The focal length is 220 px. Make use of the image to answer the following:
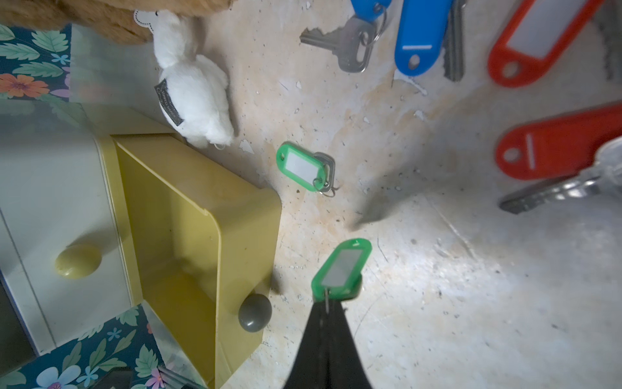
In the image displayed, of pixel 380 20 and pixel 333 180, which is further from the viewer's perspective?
pixel 333 180

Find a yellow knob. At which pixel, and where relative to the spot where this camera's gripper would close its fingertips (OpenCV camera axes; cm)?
[78,261], offset (-21.5, 0.8, 9.7)

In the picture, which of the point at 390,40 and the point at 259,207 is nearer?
the point at 390,40

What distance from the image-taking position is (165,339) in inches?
21.02

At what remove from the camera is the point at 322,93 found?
14.3cm

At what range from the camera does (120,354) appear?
0.606 meters

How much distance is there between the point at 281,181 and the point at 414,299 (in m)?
0.124

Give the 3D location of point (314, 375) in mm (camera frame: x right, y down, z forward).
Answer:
(-2, 47, 58)

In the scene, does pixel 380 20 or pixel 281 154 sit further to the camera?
pixel 281 154

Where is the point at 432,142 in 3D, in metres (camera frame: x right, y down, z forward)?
(0.058, -0.023, 0.113)

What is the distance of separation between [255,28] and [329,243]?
161 millimetres

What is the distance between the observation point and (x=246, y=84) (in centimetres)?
18.0

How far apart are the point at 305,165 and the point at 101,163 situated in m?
0.193

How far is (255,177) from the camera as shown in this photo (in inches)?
7.90

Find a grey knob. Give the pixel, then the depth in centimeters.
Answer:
[254,313], 18.5 centimeters

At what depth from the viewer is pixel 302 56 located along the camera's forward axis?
0.477 ft

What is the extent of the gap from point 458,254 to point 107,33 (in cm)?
35.3

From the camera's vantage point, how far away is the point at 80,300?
0.714 ft

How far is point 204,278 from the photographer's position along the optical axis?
0.976 feet
